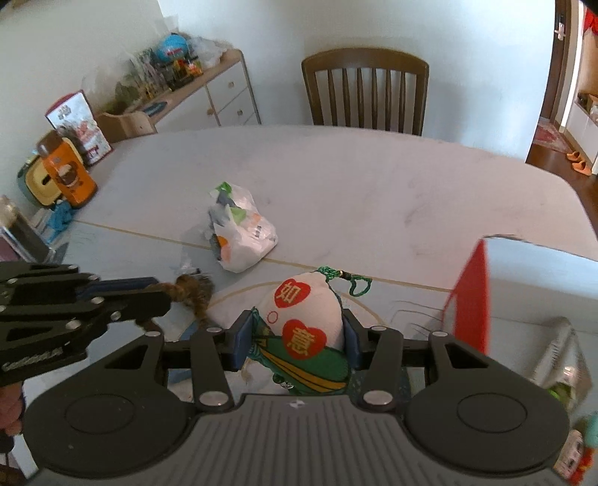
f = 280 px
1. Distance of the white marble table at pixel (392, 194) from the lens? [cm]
The camera is 35.5 centimeters from the white marble table at pixel (392, 194).
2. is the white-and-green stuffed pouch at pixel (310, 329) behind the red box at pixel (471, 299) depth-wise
no
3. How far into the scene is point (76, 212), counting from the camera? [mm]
Maybe 499 millimeters.
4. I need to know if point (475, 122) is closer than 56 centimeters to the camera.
no
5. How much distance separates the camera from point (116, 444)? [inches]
About 1.4 inches.
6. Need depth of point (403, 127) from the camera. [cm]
95.2 centimeters from the camera.
